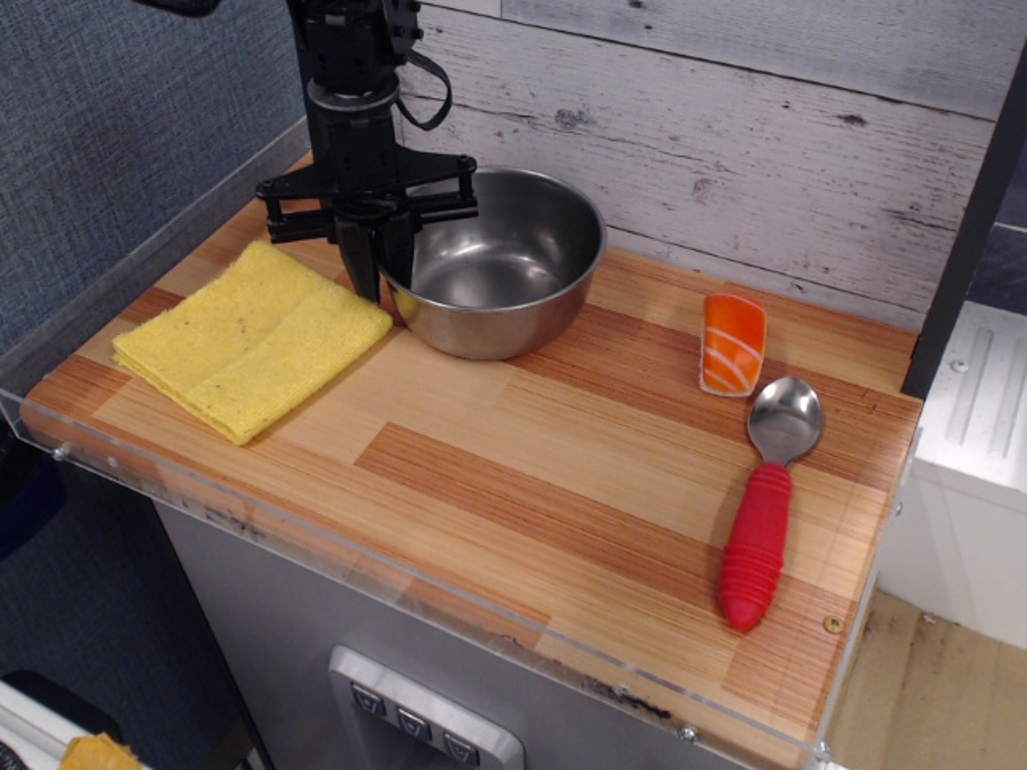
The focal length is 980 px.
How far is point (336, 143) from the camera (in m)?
0.431
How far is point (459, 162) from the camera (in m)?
0.464
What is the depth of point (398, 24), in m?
0.404
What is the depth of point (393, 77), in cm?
43.0
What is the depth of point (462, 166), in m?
0.462
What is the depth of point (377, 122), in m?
0.428
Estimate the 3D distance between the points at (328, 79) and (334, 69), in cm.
0.6
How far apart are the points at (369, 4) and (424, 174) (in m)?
0.081
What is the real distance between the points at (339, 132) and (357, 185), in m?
0.028
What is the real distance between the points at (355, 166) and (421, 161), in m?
0.038
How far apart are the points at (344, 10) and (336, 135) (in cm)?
5.3
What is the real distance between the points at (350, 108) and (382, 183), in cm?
4.6
